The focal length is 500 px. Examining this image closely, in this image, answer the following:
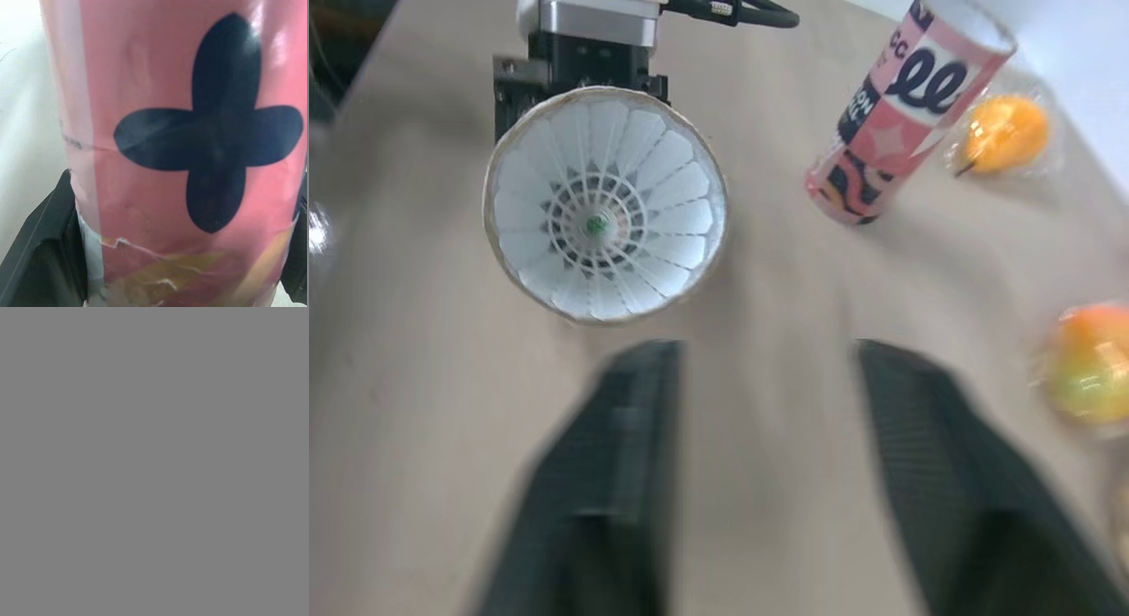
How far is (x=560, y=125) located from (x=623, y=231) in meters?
0.042

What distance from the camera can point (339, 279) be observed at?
0.222 m

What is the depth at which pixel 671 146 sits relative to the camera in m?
0.167

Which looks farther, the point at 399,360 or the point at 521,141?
the point at 399,360

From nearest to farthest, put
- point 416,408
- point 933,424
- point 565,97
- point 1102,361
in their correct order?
1. point 933,424
2. point 565,97
3. point 416,408
4. point 1102,361

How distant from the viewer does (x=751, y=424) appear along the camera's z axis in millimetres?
257

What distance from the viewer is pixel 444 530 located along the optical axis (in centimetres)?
18.6

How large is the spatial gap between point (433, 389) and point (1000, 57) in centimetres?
33.1

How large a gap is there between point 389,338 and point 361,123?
136 mm

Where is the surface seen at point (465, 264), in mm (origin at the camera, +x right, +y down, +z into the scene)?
(-127, -23, 248)

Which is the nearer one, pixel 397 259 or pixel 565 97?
pixel 565 97

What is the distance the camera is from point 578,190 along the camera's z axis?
0.556 ft

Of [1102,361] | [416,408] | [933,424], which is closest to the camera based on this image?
[933,424]

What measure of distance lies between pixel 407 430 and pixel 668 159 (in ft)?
0.493

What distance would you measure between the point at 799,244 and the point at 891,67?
0.121 meters

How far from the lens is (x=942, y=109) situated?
11.52 inches

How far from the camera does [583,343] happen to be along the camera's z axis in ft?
0.813

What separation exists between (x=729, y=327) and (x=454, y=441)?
0.483 ft

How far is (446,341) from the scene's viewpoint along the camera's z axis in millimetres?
224

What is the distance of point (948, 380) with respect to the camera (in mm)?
80

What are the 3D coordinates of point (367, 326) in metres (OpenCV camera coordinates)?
(-0.153, 0.008, 0.216)

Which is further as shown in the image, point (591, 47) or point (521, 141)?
point (591, 47)

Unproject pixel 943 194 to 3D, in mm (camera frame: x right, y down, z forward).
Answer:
(202, -103, 450)
